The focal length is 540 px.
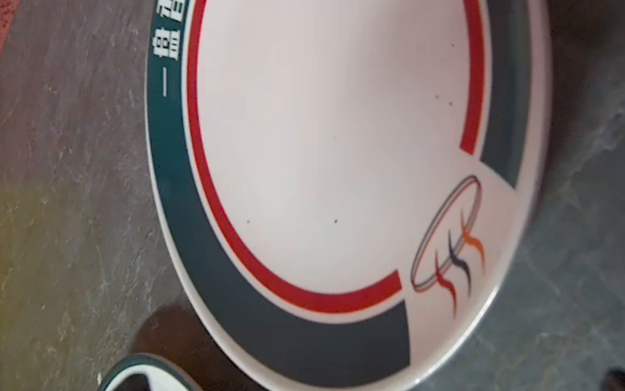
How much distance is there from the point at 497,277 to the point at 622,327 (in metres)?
0.030

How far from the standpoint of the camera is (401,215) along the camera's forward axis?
15.8cm

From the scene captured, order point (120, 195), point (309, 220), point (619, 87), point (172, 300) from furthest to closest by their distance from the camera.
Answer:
point (120, 195) > point (172, 300) > point (309, 220) > point (619, 87)

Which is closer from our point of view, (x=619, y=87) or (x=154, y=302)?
(x=619, y=87)

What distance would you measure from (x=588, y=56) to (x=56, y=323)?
37.3cm

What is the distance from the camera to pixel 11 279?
1.535 feet

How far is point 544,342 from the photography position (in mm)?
134

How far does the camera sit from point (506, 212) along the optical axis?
0.119 meters

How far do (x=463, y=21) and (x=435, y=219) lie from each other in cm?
5.0

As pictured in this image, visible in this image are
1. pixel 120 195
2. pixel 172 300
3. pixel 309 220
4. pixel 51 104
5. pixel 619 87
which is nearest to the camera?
pixel 619 87

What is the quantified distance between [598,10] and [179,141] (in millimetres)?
175

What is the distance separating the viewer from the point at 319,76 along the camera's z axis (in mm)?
180

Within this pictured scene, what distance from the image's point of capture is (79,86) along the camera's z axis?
1.145 feet

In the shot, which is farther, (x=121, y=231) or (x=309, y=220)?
(x=121, y=231)

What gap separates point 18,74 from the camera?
44.1cm

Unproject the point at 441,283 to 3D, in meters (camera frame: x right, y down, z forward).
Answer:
(0.033, 0.020, 0.141)

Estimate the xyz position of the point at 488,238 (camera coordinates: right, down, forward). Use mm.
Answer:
(41, 9, 126)

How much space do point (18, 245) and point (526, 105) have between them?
0.437 meters

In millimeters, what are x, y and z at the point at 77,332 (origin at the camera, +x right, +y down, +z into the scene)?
(-141, 74, 366)

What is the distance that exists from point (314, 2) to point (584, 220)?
0.107 m

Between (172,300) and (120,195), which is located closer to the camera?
(172,300)

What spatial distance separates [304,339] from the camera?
18.4 cm

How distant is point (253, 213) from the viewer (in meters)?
0.213
